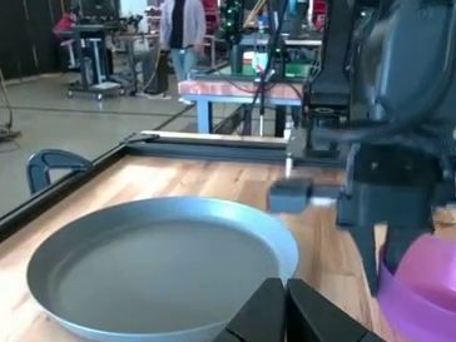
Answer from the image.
[INFO] the plate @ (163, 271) separation from fingertips: 32.7 centimetres
